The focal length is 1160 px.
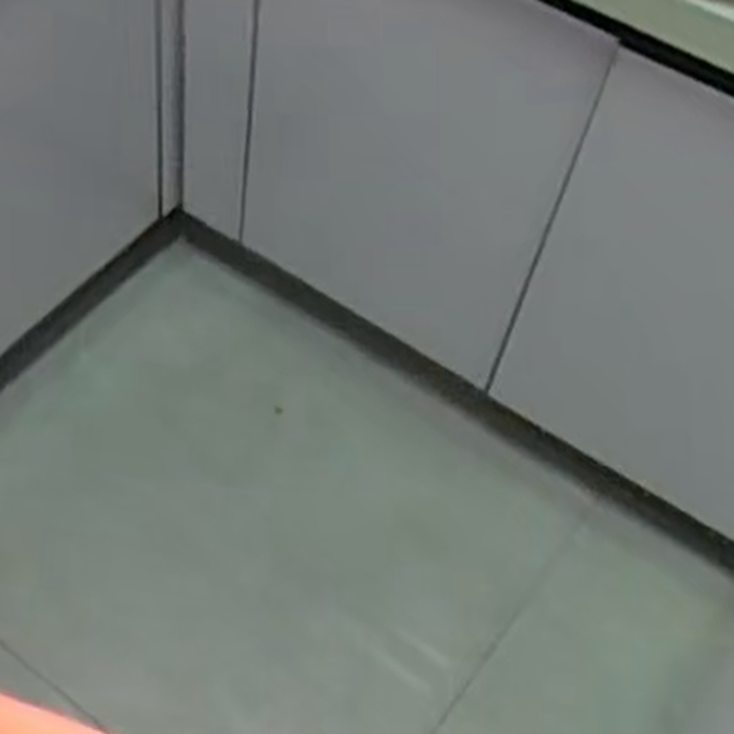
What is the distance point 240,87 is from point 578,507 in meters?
0.740

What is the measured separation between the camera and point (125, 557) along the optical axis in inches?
63.66

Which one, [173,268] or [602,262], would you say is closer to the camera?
[602,262]

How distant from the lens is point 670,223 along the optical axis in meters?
1.401

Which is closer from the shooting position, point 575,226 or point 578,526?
point 575,226

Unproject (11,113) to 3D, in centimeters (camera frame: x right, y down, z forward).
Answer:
(-49.3, -35.2, 156.3)

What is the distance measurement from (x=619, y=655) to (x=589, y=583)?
0.103 m

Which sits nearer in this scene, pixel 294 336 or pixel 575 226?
pixel 575 226

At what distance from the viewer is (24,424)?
1656 mm

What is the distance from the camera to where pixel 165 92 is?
5.001ft

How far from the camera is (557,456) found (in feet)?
5.515

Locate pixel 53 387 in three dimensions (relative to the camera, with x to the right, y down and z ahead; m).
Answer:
(-0.466, 0.030, 1.672)

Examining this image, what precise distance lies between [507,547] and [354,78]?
26.69 inches

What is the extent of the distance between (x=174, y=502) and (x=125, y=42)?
641 mm

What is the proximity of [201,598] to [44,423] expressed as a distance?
34.7cm

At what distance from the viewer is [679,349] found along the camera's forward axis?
5.034ft

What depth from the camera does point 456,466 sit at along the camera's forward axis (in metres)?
1.697

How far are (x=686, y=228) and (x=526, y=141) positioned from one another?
0.689 feet

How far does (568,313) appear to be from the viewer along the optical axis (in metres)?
1.565

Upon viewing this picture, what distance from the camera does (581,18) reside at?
44.98 inches

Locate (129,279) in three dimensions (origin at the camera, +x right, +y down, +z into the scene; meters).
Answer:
(-0.355, -0.130, 1.696)
